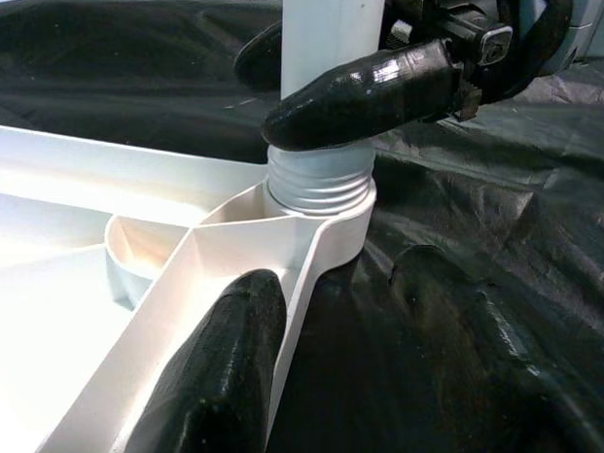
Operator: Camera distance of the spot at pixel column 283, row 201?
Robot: 17 centimetres
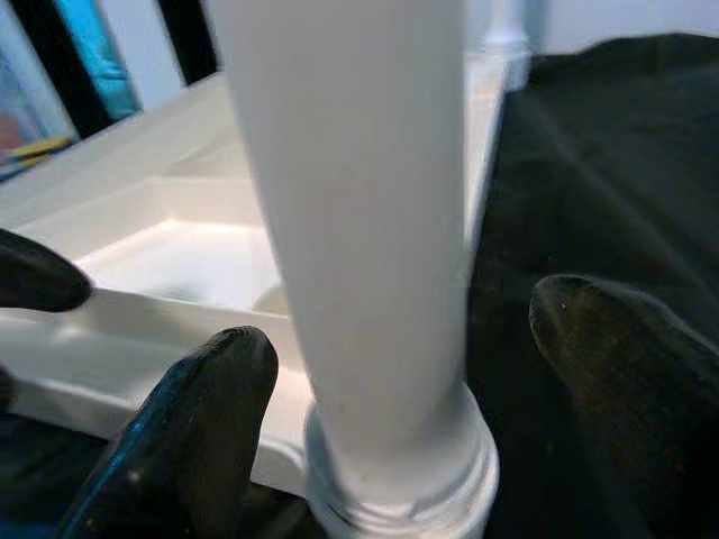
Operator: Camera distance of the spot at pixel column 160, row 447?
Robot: 6 centimetres
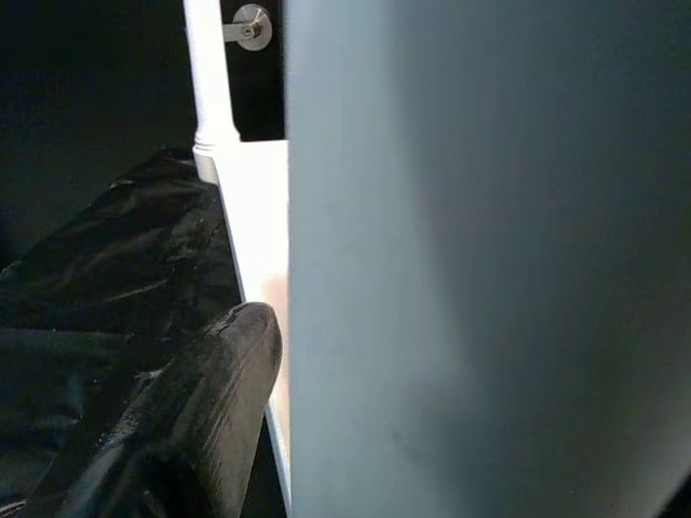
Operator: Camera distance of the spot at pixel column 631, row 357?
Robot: 13 centimetres
